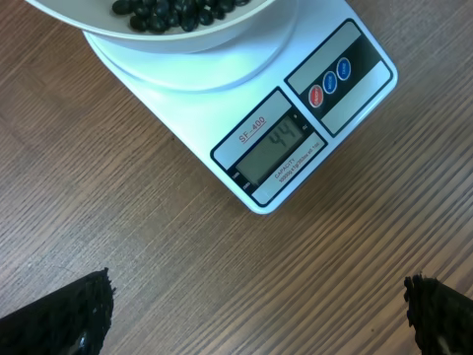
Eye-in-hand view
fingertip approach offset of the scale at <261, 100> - 15.0 centimeters
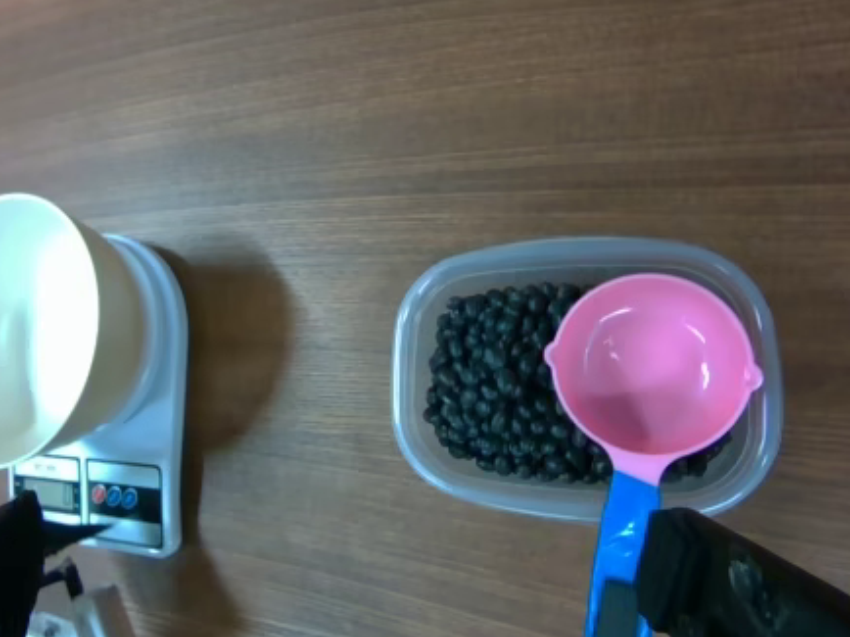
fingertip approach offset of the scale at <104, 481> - 27.3 centimeters
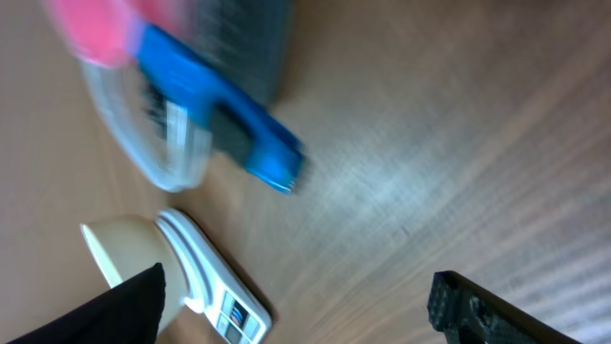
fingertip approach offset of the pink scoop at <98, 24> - 7.7 centimeters
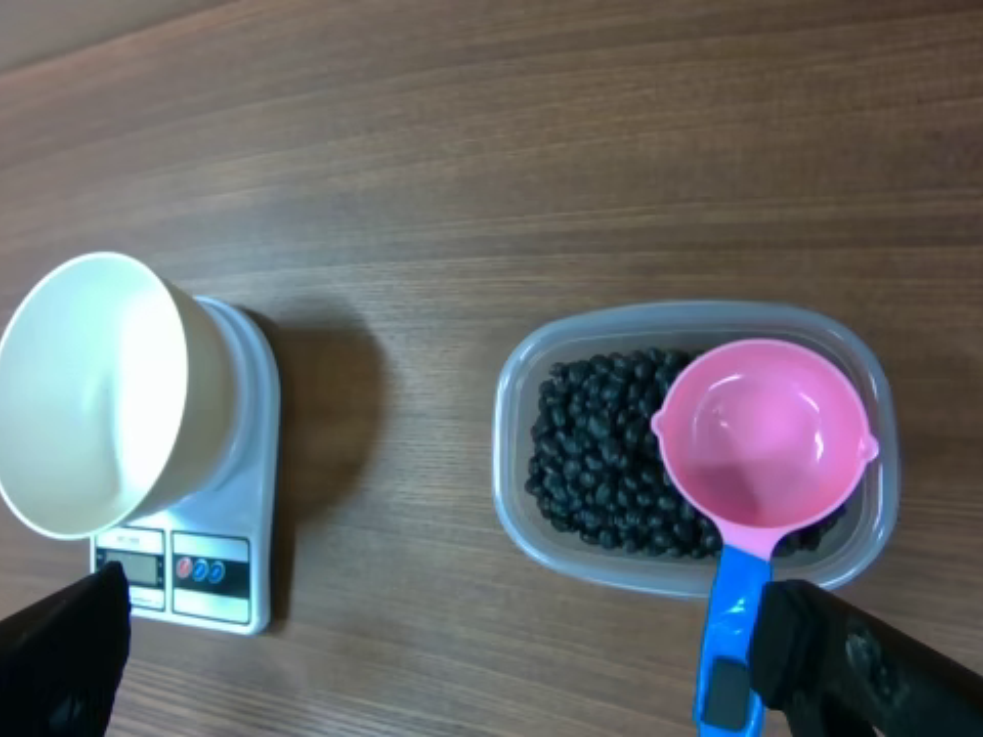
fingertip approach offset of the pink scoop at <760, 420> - 17.2 centimeters
